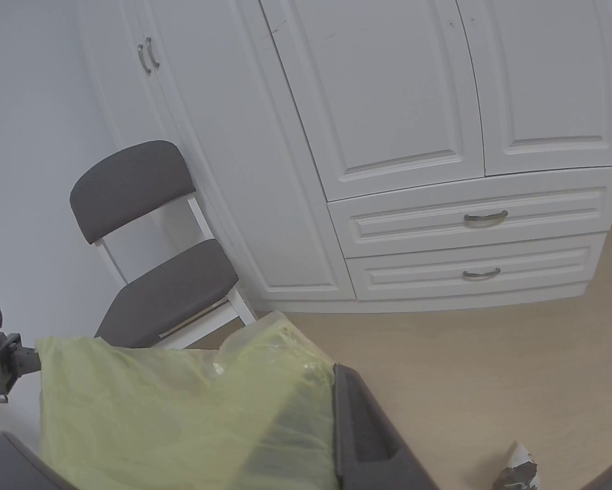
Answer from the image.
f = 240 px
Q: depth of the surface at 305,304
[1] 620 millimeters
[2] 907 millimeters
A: [2] 907 millimeters
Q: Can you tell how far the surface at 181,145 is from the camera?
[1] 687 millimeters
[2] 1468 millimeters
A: [1] 687 millimeters
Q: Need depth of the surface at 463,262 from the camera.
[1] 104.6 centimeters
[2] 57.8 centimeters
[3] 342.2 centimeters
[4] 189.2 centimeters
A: [2] 57.8 centimeters
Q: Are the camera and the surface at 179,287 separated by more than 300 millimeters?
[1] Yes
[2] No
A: [1] Yes
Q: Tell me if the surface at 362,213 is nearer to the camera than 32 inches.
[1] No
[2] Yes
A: [2] Yes
